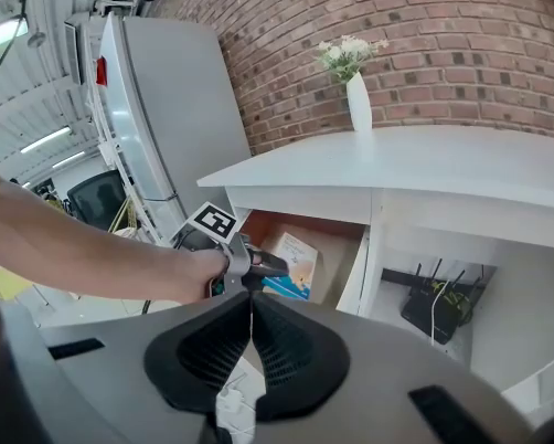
- distance camera to the grey fridge seen at 177,124: 53.6 cm
- the spot at 149,250 observed depth: 15.9 cm
- nearer of the drawer seen at 341,232 and the spot at 177,283: the spot at 177,283
